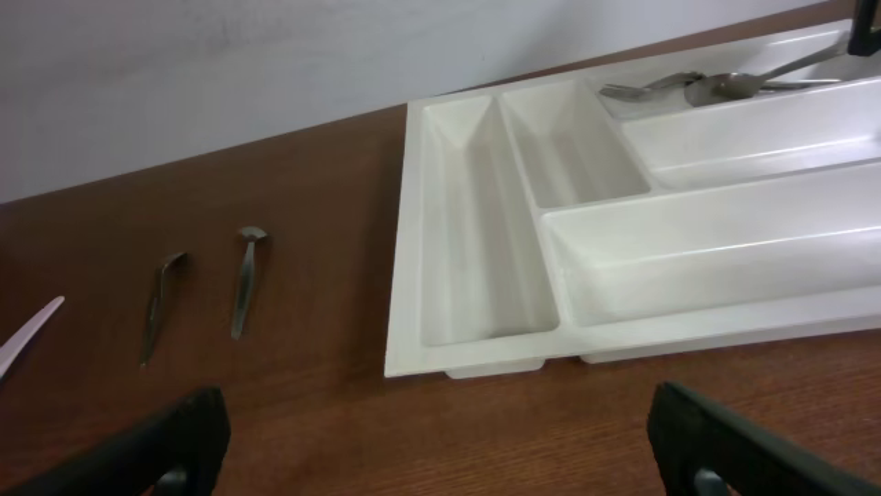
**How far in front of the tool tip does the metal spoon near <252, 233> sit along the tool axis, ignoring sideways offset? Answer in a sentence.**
To be level with the metal spoon near <252, 233>, the gripper must still advance 0.304 meters.

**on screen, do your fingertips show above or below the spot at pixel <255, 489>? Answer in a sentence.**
The fingertips appear above the spot at pixel <255, 489> in the picture.

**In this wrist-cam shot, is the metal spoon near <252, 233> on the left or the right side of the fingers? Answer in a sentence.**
The lateral correction needed for the metal spoon near <252, 233> is to the left.

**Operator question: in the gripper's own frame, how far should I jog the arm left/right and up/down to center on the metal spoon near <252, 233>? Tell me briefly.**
Move the gripper 0.175 meters left and 0.096 meters down.

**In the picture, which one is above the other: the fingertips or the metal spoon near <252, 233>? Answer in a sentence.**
The metal spoon near <252, 233> appears above the fingertips in the picture.

